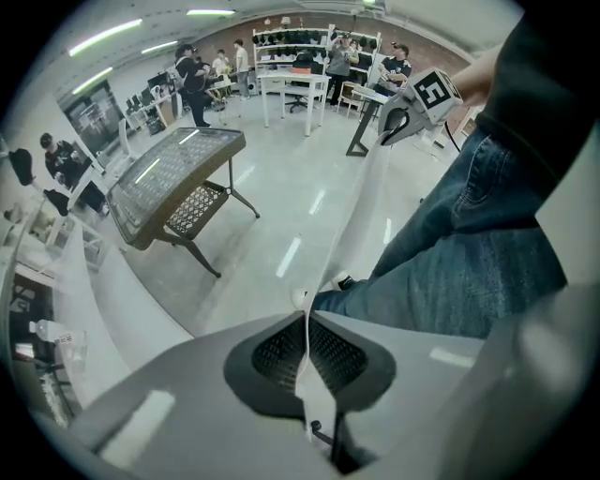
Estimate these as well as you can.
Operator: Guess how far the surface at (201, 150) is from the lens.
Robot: The camera is 47.4 cm from the surface at (201, 150).
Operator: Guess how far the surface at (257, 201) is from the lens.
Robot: The camera is 116.3 cm from the surface at (257, 201).
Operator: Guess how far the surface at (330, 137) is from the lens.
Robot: The camera is 169.3 cm from the surface at (330, 137).
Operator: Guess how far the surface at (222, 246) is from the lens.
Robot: The camera is 97.7 cm from the surface at (222, 246).
